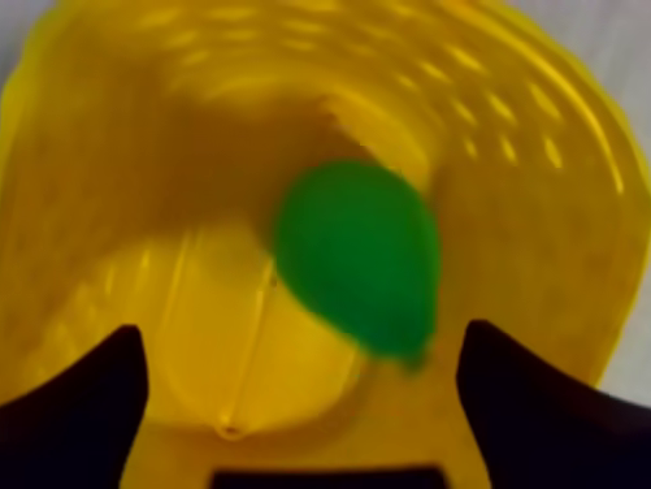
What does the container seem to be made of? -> Plastic, by the look of it.
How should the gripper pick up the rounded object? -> Gently, with a light, even squeeze.
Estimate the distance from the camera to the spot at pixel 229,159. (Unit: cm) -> 20.7 centimeters
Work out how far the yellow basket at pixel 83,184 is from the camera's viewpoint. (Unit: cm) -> 15.4 centimeters
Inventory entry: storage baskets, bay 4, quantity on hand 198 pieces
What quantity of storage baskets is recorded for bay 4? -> 198 pieces
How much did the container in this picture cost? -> I can't tell its price from a photo.
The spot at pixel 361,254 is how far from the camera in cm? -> 19.1 centimeters
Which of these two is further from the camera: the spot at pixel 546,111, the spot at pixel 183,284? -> the spot at pixel 183,284
